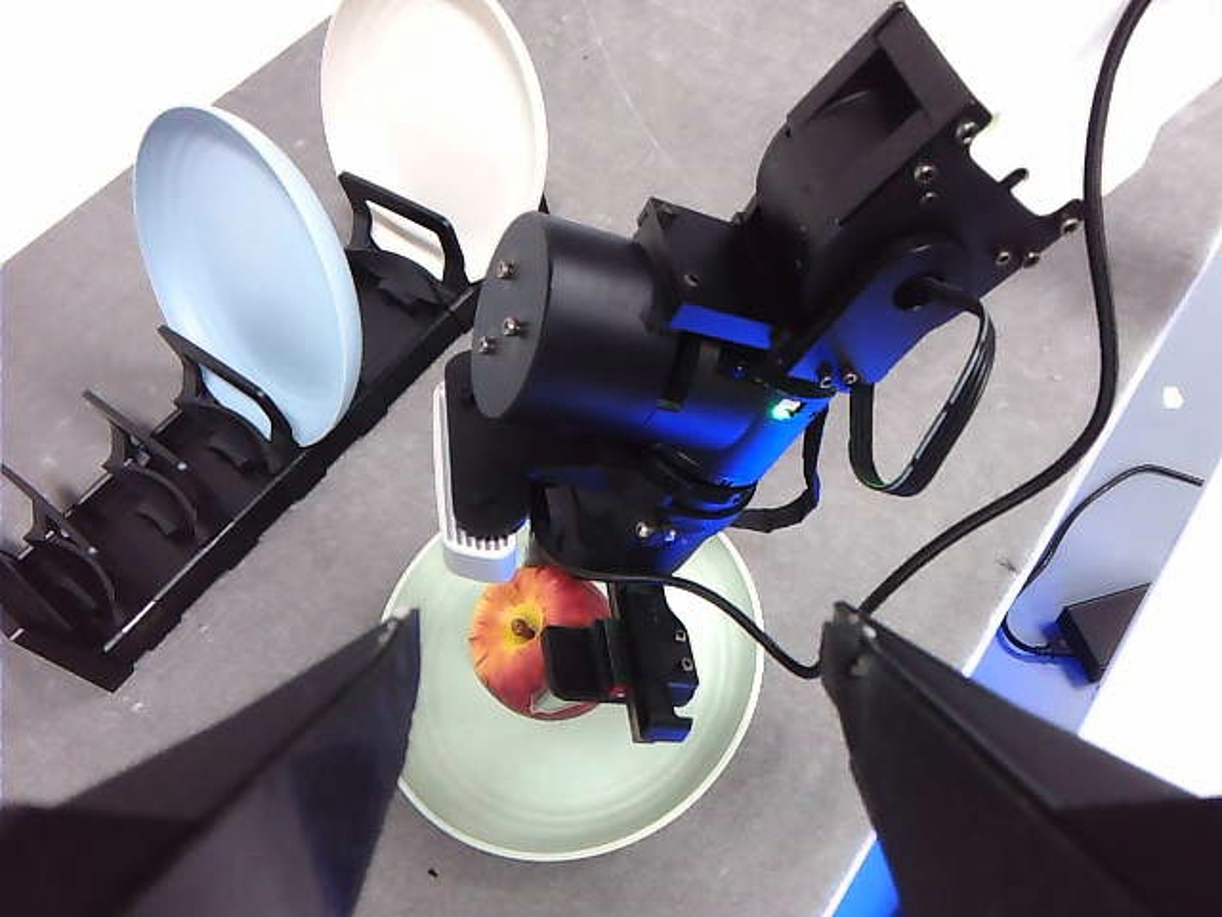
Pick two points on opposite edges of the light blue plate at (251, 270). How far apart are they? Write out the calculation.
Physical size ~ 19.5 cm
Opposite edges: (181, 108), (318, 440)
Size in pixels = sqrt((318 - 181)**2 + (440 - 108)**2) = 359 px
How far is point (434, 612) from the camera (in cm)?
47.0
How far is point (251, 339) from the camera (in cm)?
55.0
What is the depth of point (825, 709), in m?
0.42
